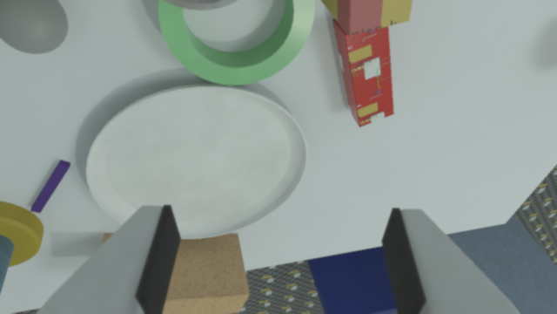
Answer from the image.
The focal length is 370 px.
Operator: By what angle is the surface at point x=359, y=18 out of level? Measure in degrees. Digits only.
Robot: 0
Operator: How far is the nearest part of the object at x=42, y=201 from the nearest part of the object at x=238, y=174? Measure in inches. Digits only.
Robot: 0.7
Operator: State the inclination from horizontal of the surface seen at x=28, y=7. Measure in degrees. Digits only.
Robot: 48
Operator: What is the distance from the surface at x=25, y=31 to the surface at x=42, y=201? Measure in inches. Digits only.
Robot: 7.6
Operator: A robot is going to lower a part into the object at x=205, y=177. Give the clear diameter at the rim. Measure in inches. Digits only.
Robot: 8.1
